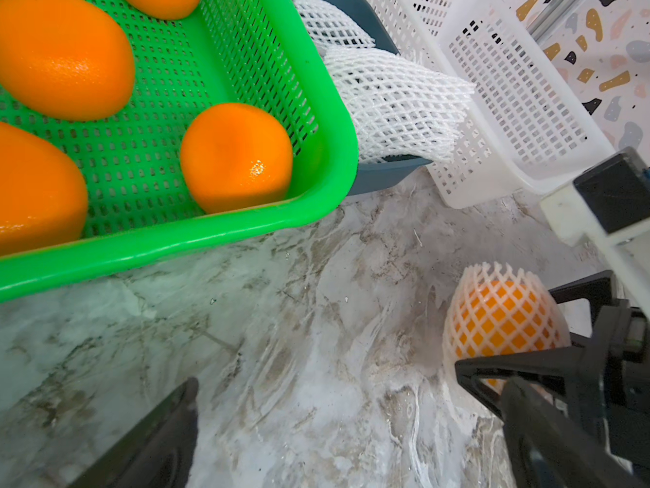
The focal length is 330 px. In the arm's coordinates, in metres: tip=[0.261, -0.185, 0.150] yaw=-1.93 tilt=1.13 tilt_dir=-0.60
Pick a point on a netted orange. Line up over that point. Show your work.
Netted orange: pixel (500, 309)
Where the gripper would land: (244, 425)
Gap right in the picture ≈ 0.133 m
Gap up in the picture ≈ 0.058 m
Picture right, in the arm's axes = (cos(yaw), sin(yaw)) = (cos(-1.93), sin(-1.93)) = (-0.352, -0.936)
Picture up, in the arm's axes = (-sin(yaw), cos(yaw)) = (0.936, -0.352)
Move = gap right · picture right + gap up · picture up = 0.133 · (-0.352, -0.936) + 0.058 · (0.936, -0.352) = (0.007, -0.145) m
Goal = tip + move = (0.261, -0.185) + (0.007, -0.145) = (0.268, -0.330) m
Distance to move = √(0.007² + (-0.145)²) = 0.145 m
Lined up already (within 0.02 m)? 0.145 ≥ 0.02, so no
